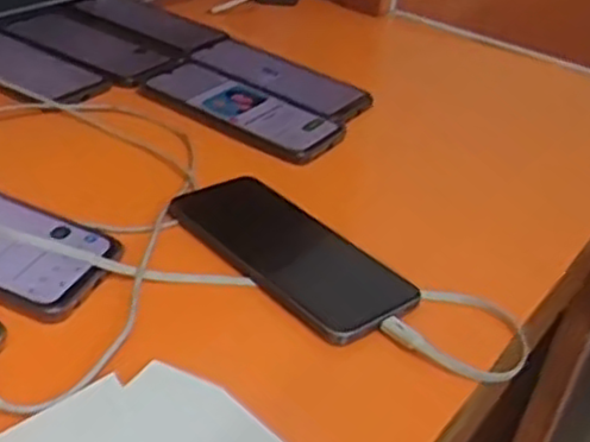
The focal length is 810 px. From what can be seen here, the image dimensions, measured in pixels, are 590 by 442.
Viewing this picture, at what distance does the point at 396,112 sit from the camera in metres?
1.091

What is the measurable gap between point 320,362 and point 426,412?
2.43 inches

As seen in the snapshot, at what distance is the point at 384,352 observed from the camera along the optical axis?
0.461 metres

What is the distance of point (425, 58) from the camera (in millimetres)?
998

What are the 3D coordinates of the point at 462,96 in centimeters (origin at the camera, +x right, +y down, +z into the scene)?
(20.5, -15.5, 101.7)

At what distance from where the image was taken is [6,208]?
1.595ft

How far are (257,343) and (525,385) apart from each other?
68.9 centimetres

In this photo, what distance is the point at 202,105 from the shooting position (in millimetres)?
653

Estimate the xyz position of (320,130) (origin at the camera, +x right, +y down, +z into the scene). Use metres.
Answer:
(0.020, -0.073, 0.644)

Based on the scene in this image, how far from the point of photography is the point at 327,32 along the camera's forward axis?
1012 millimetres

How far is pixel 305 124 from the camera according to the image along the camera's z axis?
0.667 m

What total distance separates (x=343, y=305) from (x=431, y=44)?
0.549 m

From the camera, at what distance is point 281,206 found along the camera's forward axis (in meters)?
0.552

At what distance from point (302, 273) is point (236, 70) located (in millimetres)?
274

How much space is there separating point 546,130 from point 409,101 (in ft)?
0.570

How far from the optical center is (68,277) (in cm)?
44.8

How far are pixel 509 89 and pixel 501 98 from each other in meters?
0.021

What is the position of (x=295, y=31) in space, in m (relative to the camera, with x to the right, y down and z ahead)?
(0.000, -0.237, 0.995)
